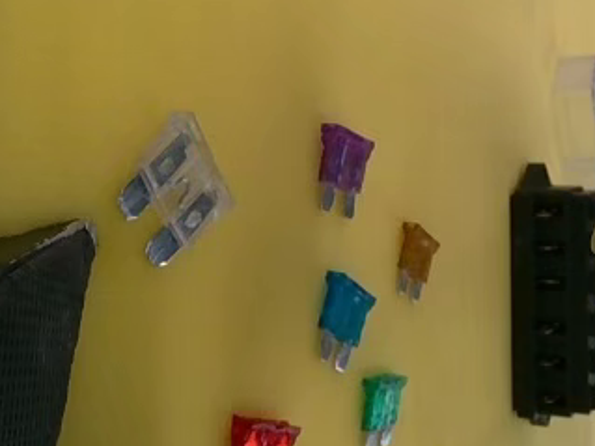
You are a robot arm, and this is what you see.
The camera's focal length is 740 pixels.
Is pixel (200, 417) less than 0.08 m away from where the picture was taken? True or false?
False
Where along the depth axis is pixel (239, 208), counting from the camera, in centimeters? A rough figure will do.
13 cm
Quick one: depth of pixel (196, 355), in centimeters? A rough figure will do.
12 cm
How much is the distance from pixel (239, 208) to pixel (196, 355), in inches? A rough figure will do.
1 in
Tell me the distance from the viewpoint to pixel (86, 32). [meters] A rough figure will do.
0.09 m
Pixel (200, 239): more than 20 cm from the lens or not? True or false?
False
